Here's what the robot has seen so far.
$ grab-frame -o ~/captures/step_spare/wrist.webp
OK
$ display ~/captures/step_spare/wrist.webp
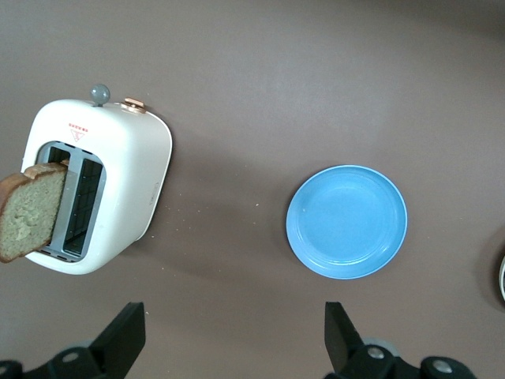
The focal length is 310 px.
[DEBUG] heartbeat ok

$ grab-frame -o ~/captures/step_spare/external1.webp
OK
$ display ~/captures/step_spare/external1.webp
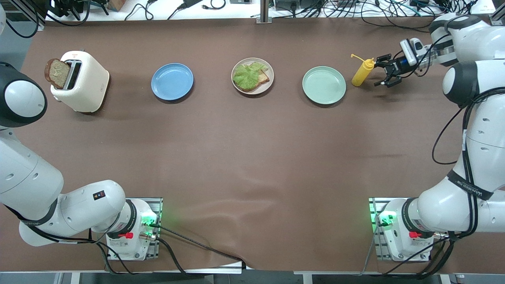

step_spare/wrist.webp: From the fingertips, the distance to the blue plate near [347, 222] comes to 402 mm.
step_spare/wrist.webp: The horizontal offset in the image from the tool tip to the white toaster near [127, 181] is 150 mm to the left.
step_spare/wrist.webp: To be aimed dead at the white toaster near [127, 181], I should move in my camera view up.
